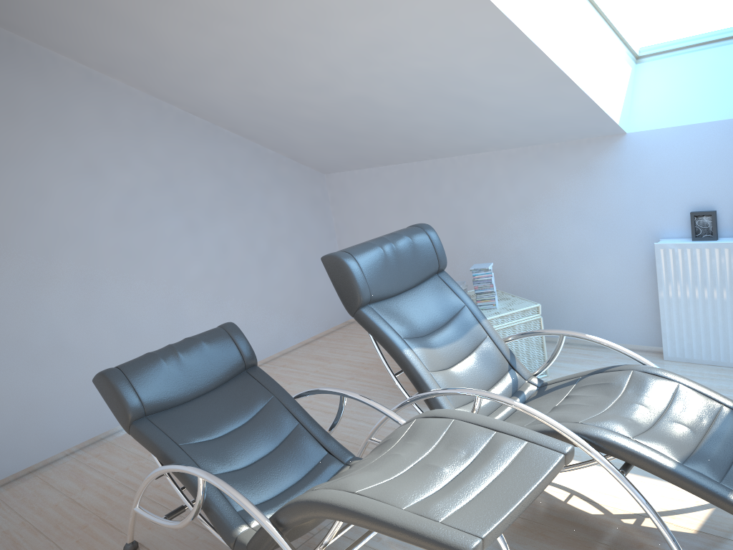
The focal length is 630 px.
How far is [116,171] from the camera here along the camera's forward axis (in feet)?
15.2

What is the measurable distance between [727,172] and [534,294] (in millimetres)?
1600

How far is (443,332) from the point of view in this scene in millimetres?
3233

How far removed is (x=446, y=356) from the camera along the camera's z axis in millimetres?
3141

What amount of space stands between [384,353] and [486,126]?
2.05 m

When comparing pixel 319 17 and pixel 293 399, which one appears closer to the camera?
pixel 293 399

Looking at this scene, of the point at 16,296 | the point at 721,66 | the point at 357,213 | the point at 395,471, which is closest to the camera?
the point at 395,471

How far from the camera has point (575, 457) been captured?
10.7ft

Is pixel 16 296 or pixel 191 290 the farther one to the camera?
pixel 191 290

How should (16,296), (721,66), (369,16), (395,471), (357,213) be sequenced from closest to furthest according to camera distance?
(395,471), (369,16), (721,66), (16,296), (357,213)

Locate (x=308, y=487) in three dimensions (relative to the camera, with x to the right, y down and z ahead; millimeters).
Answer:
(-252, 915, 2738)

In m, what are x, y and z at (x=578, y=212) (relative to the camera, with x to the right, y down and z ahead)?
(1.49, -0.44, 4.47)

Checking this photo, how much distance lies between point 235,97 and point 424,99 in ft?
4.63

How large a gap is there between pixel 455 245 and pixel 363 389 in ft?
4.82

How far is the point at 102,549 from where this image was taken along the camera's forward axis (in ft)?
10.5

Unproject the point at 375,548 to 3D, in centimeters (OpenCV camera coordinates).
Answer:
(4, 121, 281)

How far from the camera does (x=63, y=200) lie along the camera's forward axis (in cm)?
436

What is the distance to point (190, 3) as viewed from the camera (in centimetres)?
339

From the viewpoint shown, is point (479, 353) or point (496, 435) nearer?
point (496, 435)

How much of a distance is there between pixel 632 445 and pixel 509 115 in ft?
8.08

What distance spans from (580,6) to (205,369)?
285 cm

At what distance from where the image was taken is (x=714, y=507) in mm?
2684

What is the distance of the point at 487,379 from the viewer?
318cm
